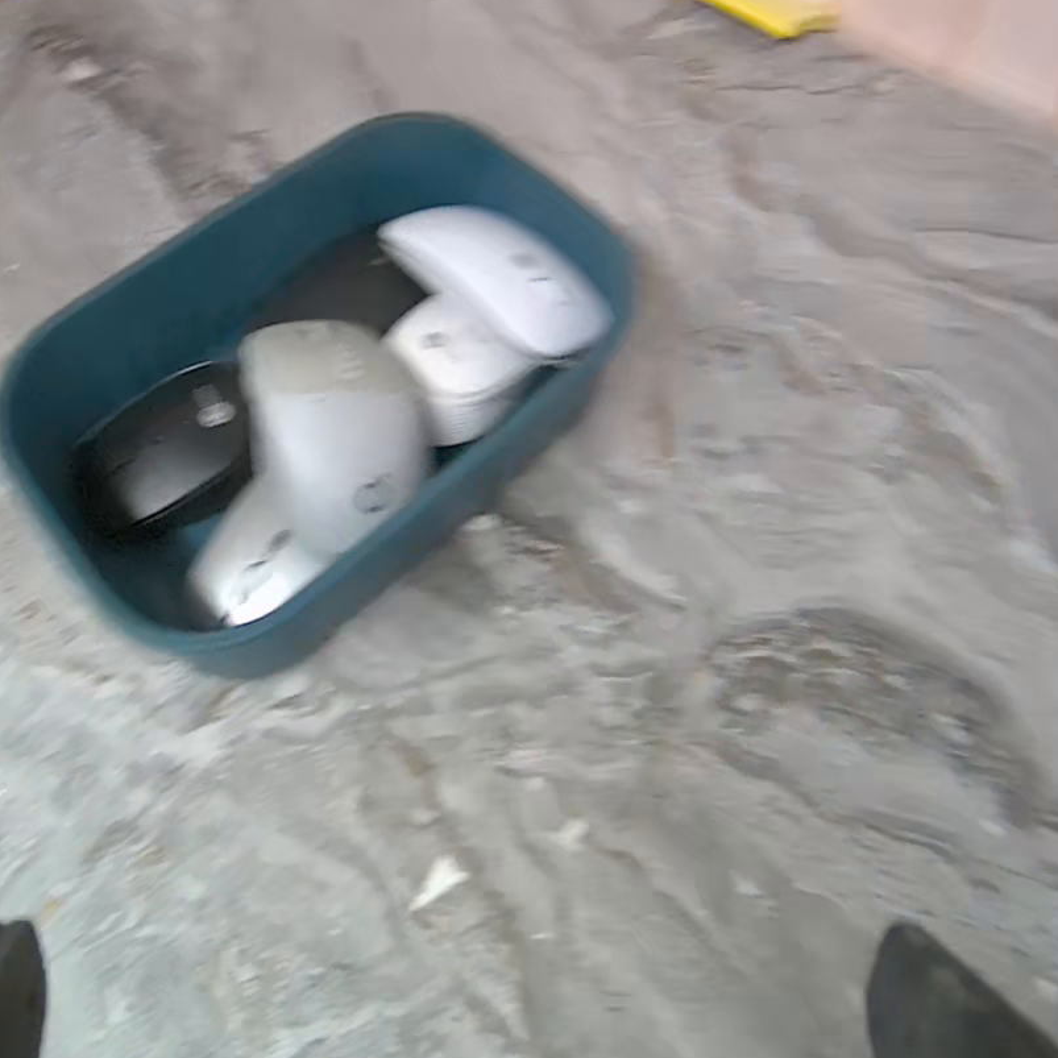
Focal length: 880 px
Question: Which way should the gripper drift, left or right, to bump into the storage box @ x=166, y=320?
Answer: Left

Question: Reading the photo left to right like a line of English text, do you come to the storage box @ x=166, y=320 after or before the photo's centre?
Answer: Before

